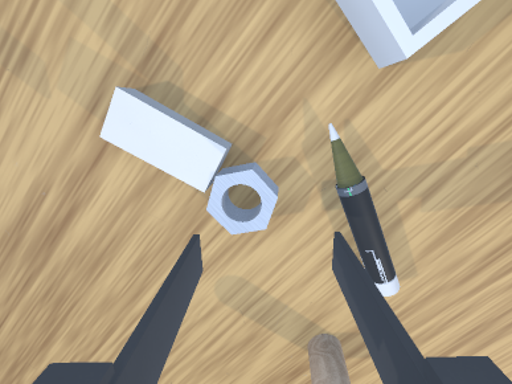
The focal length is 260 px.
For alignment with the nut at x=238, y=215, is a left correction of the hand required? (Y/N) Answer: Y.
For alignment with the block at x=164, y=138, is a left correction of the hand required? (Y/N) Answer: Y.
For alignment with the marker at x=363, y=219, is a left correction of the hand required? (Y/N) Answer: N.
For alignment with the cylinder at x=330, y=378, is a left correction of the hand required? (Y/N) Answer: N.
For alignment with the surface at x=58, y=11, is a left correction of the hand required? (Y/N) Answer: Y.
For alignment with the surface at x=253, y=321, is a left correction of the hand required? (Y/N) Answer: Y.
